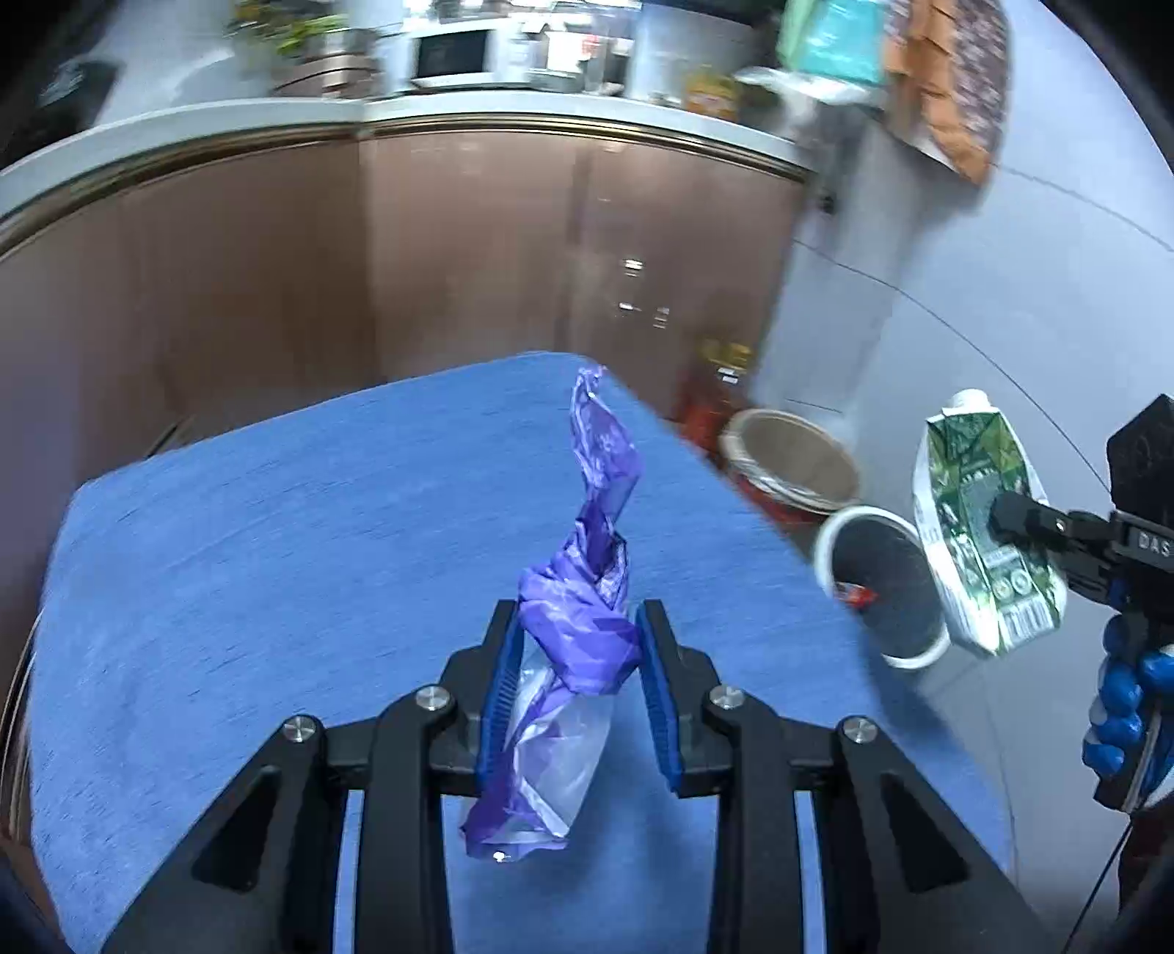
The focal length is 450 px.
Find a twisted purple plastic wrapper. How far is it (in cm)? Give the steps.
Location: (572, 597)
Endpoints: (519, 608), (638, 635)
Size in the image = sqrt((638 - 519)^2 + (635 - 608)^2) = 122 px
Real size: about 2.9 cm
Depth = focal length * real size / size in the image = 450 * 2.9 / 122 = 10.7 cm
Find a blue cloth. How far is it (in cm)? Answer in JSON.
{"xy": [307, 561], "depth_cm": 24.6}
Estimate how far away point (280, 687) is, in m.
0.186
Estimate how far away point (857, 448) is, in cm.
77.7
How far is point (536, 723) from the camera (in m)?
0.089
